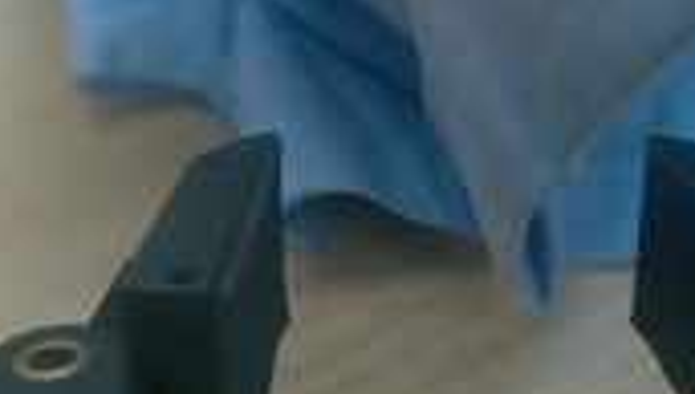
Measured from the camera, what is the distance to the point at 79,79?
17.7 cm

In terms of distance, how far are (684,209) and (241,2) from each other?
0.402 feet

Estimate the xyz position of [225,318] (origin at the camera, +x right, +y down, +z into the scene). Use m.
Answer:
(-0.010, 0.010, 0.074)

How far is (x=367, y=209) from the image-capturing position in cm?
17.1

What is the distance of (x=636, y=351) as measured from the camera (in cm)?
16.2

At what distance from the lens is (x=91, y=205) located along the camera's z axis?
0.162 m

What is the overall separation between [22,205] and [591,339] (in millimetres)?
106

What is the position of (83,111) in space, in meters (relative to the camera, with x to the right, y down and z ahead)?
(-0.051, -0.017, 0.173)

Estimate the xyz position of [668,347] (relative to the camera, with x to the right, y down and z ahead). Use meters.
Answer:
(0.034, 0.016, 0.093)

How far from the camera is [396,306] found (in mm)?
160

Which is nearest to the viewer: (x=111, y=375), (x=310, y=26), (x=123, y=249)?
(x=111, y=375)

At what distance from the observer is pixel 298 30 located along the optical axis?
0.184m

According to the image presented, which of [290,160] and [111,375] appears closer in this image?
[111,375]

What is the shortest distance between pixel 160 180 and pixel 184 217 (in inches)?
3.35

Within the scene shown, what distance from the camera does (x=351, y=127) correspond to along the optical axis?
0.173 metres

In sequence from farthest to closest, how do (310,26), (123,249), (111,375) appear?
1. (310,26)
2. (123,249)
3. (111,375)

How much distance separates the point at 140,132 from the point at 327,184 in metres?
0.039

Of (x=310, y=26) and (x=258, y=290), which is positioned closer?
(x=258, y=290)

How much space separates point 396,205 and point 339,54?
3.7cm

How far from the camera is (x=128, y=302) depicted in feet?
0.240

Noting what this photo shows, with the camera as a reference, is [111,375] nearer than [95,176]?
Yes

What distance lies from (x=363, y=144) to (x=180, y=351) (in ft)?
0.338

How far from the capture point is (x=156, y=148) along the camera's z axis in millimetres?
171
